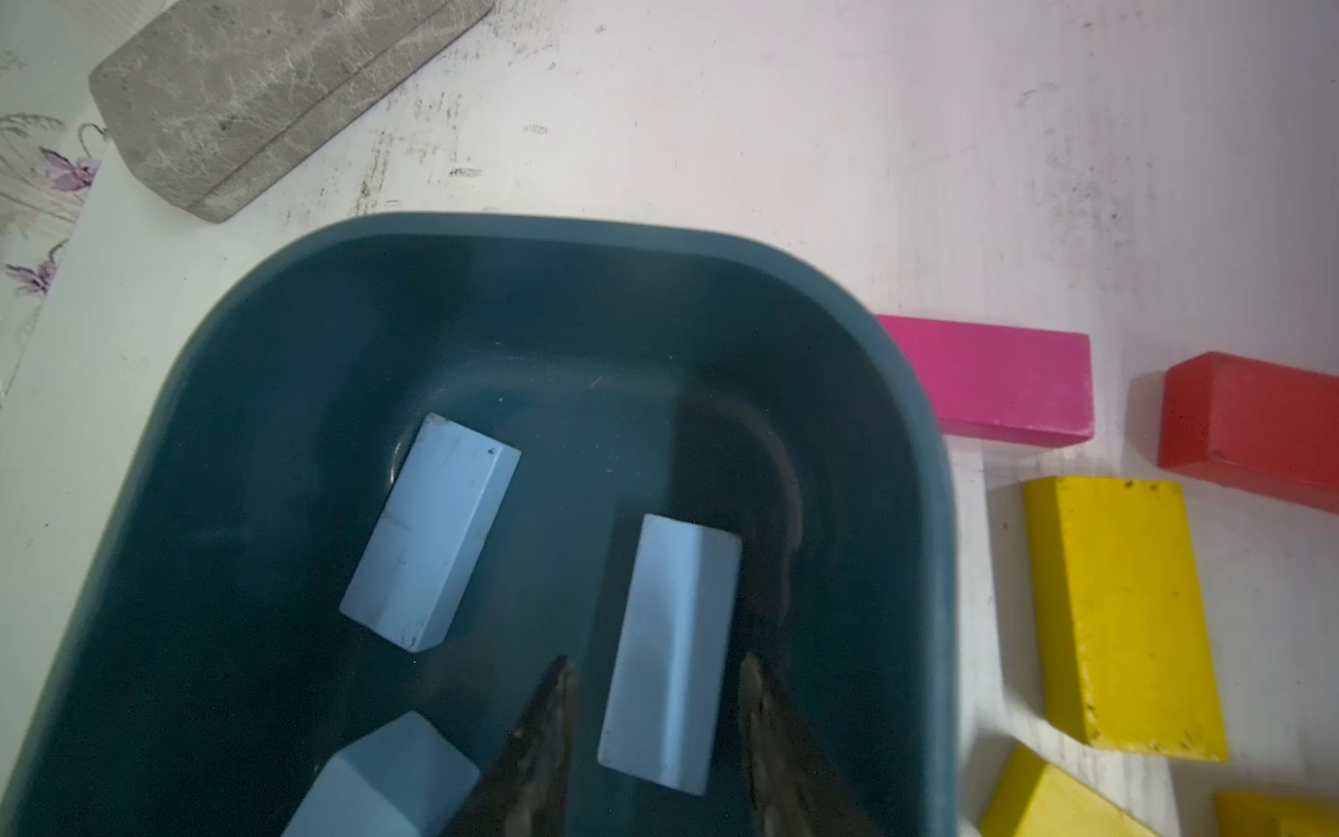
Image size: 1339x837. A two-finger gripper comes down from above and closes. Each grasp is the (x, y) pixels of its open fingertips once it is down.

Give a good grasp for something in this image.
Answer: [[593, 615], [765, 662]]

